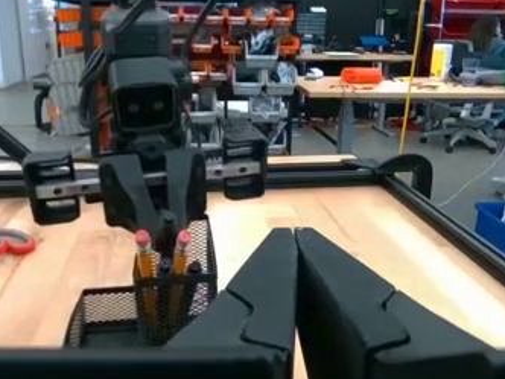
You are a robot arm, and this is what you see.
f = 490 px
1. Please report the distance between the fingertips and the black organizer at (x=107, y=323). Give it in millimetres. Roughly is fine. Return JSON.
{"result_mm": 340}
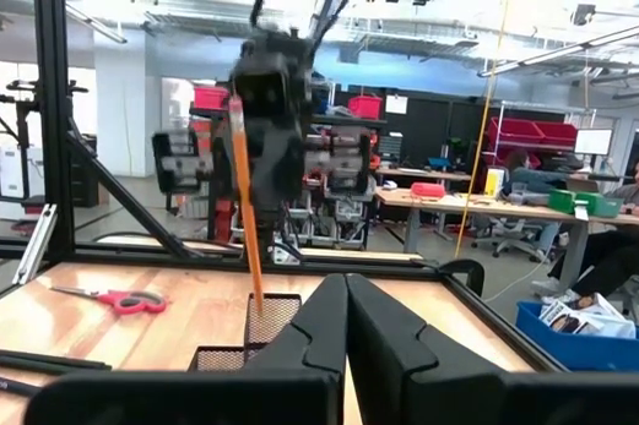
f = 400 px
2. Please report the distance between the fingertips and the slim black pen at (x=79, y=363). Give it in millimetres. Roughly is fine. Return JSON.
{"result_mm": 421}
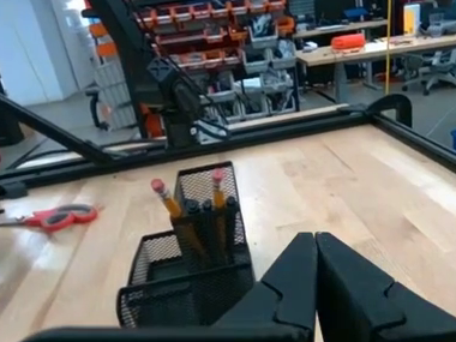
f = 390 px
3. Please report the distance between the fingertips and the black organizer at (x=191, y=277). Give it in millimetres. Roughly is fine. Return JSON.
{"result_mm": 209}
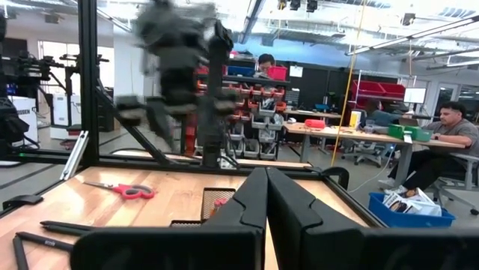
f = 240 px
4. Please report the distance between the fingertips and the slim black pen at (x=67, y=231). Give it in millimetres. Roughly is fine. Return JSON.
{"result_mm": 440}
